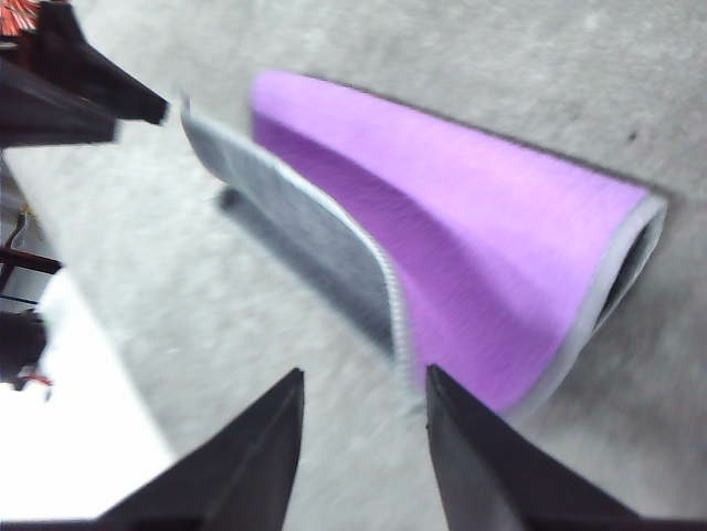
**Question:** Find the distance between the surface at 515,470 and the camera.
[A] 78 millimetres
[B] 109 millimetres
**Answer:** A

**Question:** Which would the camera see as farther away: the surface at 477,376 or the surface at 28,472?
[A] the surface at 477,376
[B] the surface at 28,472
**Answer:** B

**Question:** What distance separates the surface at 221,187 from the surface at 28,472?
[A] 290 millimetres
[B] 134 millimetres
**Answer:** A

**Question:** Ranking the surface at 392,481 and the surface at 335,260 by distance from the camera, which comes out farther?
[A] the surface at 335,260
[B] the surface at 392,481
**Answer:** A

